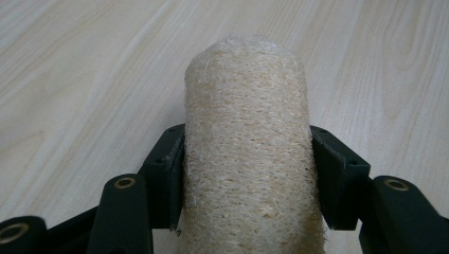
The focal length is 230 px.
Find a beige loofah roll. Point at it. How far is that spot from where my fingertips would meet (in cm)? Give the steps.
Where the fingertips would meet: at (244, 142), depth ≈ 11.4 cm
Beige loofah roll: at (251, 211), depth ≈ 5.6 cm
Forward = object depth − fingertip depth = 5.6 − 11.4 = -5.8 cm
Right of the fingertips ≈ -0.3 cm
Down from the fingertips ≈ 1.3 cm
Straight-line distance = √(forward² + right² + down²) = √((-5.8)² + (-0.3)² + 1.3²) = 6.0 cm
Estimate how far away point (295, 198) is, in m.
0.060
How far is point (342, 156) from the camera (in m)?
0.067
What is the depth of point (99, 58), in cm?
13.7
